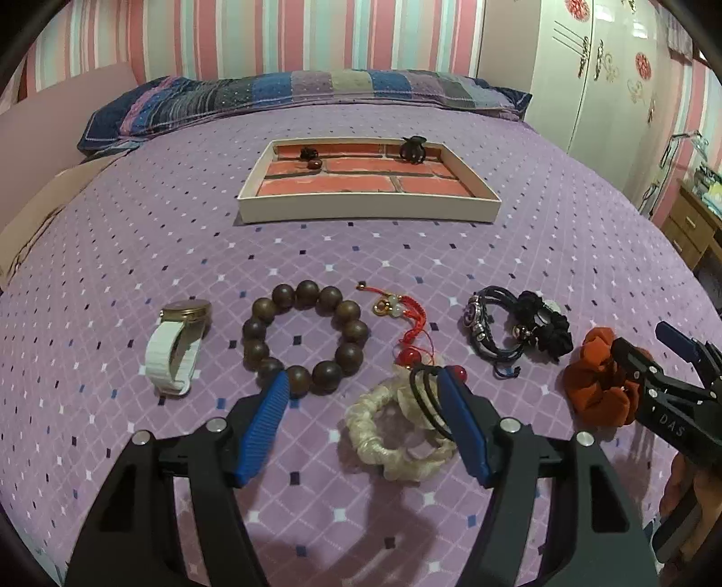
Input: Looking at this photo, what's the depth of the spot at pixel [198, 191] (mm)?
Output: 381
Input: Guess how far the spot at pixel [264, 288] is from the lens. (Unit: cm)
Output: 23.7
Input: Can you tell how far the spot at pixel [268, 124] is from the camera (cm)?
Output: 68.4
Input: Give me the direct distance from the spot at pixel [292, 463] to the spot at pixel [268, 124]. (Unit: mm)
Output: 851
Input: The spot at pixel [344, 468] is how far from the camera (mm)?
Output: 142
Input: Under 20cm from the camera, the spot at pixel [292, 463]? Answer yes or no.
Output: yes
